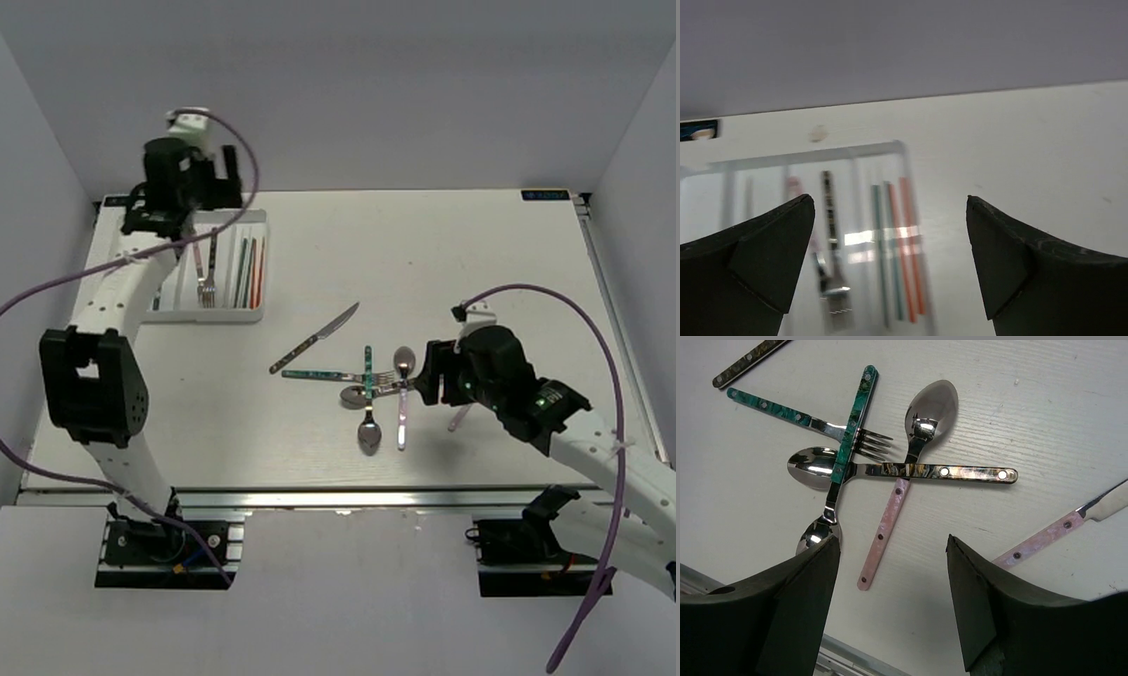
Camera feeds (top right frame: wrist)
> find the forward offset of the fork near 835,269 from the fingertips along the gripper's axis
It's 1.9 inches.
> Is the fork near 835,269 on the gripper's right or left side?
Easy: left.
